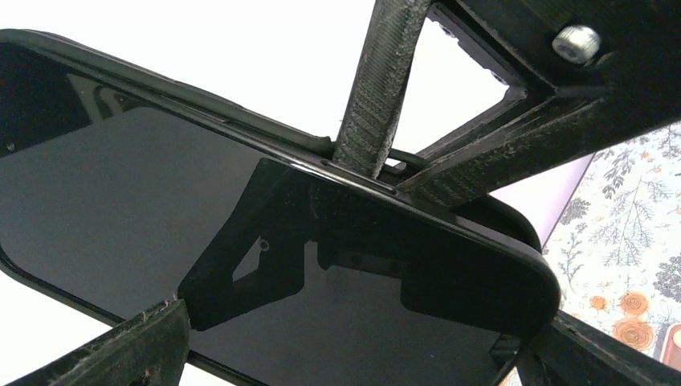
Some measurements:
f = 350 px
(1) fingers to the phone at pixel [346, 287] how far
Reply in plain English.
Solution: Distance from the fingertips to the phone at pixel [346, 287]: 17 millimeters.
